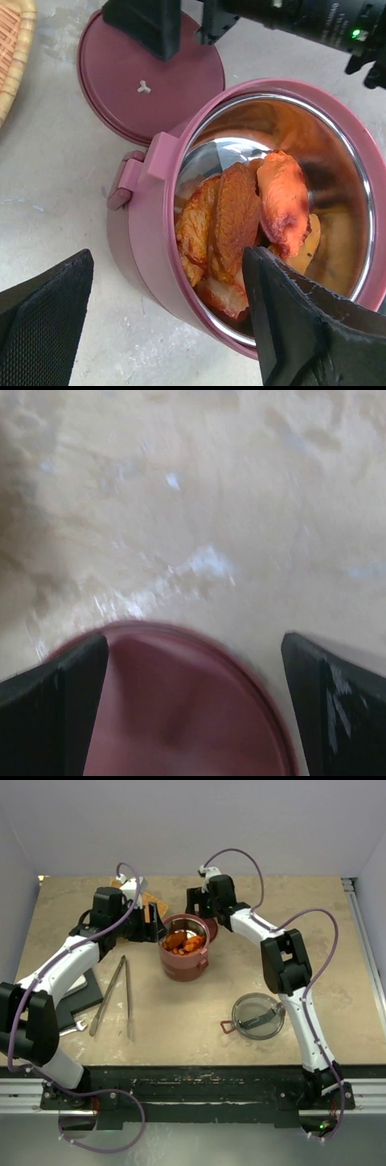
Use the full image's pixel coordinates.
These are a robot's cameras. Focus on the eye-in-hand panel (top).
> Of the spot at (142, 48) and the side handle at (161, 157), which sits deeper in the scene?
That would be the spot at (142, 48).
> How far off is the spot at (301, 250) from whoever took this picture? Round it.
23 centimeters.
> Camera distance of the spot at (173, 239)? Round it.
Somewhere near 15 centimeters.
